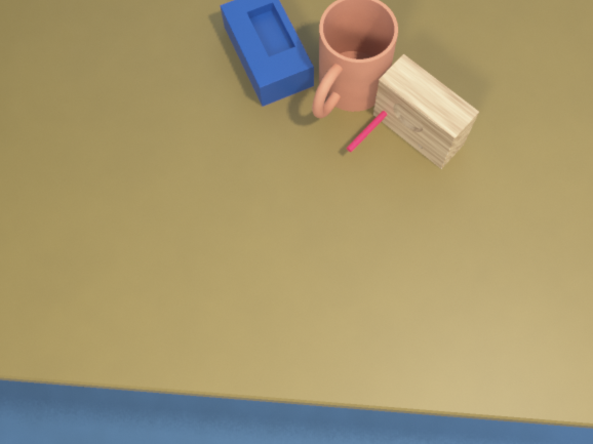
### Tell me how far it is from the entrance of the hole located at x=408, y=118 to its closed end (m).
0.004 meters.

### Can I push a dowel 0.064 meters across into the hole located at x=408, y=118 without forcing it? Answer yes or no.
No.

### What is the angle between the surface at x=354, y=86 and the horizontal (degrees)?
90 degrees.

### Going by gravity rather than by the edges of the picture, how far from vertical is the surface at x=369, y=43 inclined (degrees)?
0 degrees.

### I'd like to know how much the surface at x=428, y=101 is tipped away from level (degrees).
0 degrees.

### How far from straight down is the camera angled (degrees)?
18 degrees.

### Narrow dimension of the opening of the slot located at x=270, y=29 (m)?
0.027 meters.

